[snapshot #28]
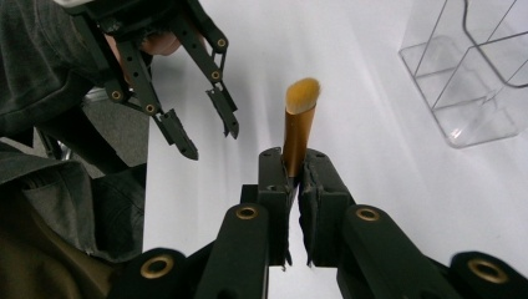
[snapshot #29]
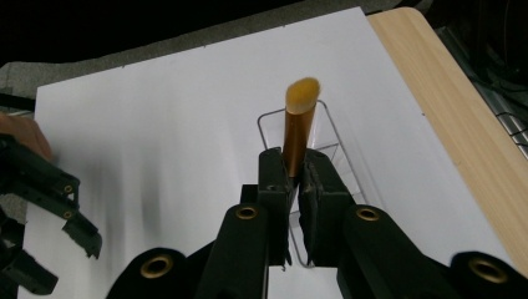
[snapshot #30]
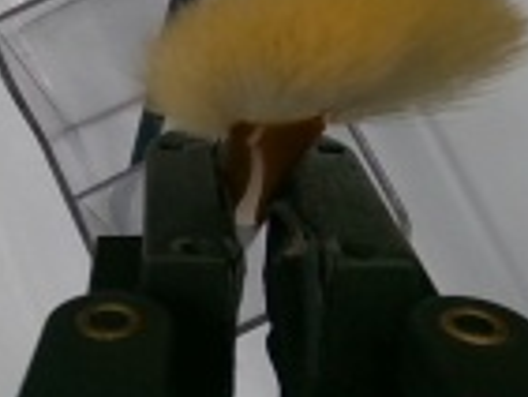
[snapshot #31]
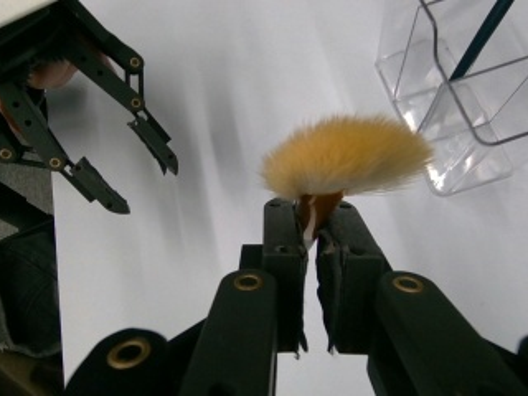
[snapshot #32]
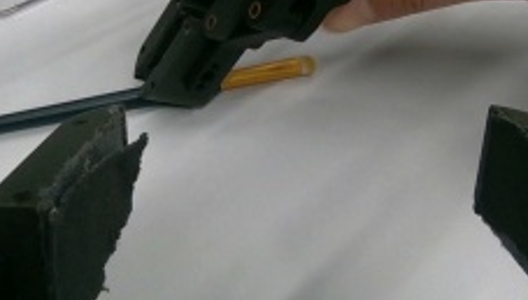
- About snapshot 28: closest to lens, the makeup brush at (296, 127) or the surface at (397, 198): the makeup brush at (296, 127)
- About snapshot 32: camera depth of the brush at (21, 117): 18.9 cm
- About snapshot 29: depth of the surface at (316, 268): 27.4 cm
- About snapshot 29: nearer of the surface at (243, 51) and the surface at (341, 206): the surface at (341, 206)
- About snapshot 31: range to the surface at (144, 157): 30.5 cm
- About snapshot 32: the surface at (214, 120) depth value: 20.0 cm
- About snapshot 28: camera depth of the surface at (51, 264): 29.8 cm
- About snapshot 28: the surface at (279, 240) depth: 7.8 cm
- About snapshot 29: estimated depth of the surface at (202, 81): 38.0 cm
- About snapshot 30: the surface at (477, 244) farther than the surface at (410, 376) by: 19.5 cm
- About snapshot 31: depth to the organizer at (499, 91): 21.7 cm
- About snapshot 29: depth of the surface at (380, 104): 34.7 cm
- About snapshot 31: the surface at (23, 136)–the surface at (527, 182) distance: 31.6 cm
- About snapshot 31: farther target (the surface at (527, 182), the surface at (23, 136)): the surface at (527, 182)
